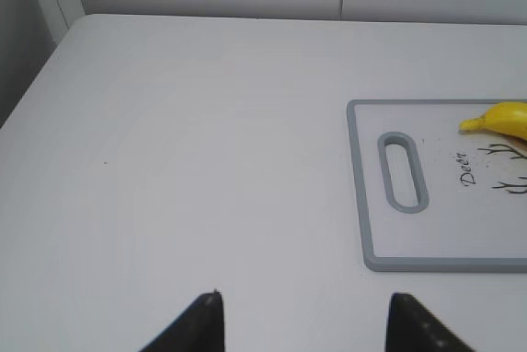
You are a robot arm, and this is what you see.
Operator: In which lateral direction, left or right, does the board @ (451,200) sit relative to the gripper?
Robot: Should be right.
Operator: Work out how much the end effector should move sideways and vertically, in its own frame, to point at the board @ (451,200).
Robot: It's 0.143 m to the right and 0.072 m down in the gripper's frame.
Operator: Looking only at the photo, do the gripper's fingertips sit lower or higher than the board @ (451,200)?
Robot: In the photo, the gripper's fingertips appear lower than the board @ (451,200).
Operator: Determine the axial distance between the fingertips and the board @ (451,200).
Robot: Close to 0.307 m.
